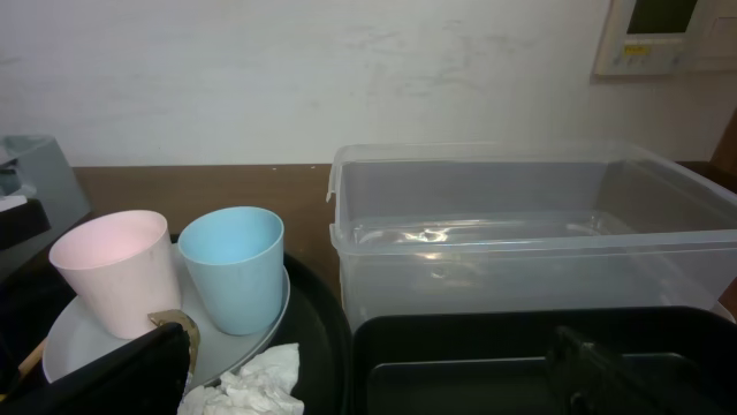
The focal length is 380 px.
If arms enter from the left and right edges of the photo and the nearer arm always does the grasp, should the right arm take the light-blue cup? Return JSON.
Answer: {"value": "no"}
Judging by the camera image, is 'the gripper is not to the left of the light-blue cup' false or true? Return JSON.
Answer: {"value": "true"}
